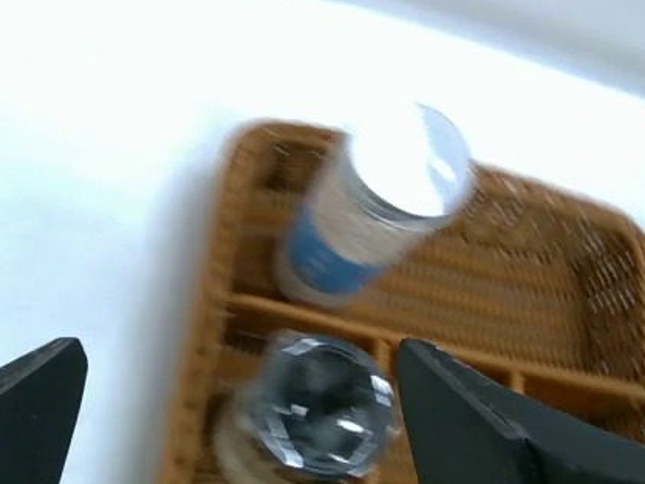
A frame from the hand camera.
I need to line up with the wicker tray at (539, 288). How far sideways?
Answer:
Right: 206 mm.
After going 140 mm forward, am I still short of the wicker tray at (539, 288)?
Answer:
Yes.
